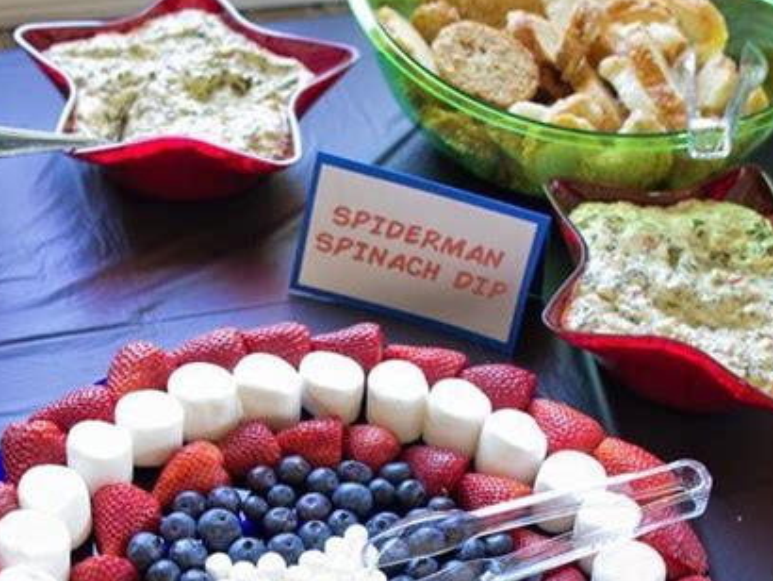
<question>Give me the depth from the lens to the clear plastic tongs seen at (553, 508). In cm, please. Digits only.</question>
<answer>82.6</answer>
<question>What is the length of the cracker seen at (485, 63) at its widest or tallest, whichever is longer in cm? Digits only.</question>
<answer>5.0</answer>
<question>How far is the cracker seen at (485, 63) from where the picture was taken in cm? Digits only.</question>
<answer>97.1</answer>
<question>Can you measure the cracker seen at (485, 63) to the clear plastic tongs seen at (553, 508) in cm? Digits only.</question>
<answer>24.9</answer>
